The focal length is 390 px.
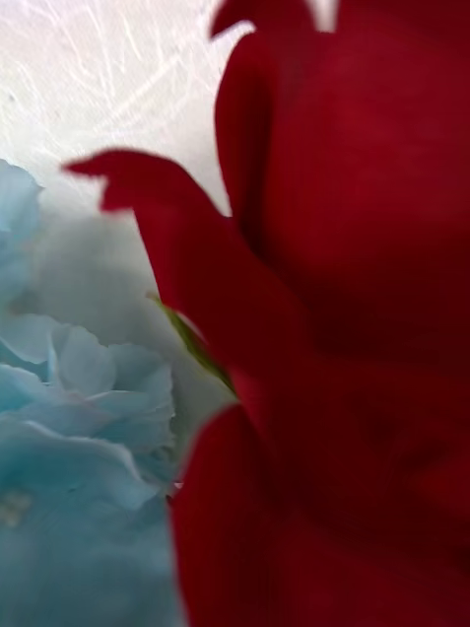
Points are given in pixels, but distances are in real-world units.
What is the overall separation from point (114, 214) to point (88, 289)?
22 mm

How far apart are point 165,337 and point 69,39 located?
72 mm

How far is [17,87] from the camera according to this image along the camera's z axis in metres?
0.091

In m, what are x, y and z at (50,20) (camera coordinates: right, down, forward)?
(-0.041, -0.065, 0.084)

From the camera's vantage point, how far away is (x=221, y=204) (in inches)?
3.39

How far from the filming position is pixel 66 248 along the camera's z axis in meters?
0.101

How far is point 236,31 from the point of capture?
7.7cm

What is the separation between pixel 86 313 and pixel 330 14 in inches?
3.42

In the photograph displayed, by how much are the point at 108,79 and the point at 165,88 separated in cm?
1.4

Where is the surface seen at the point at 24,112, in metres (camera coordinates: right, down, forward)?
(-0.051, -0.049, 0.092)

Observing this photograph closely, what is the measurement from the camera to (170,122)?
0.085 m

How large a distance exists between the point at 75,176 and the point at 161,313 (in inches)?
1.57

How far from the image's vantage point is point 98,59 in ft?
0.278

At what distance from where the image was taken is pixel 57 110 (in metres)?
0.090

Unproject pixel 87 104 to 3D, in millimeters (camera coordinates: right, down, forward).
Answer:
(-34, -48, 88)

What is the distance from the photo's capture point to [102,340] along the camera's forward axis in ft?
0.351

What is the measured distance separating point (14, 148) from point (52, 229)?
2.1cm

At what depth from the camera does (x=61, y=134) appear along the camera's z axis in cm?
9.2
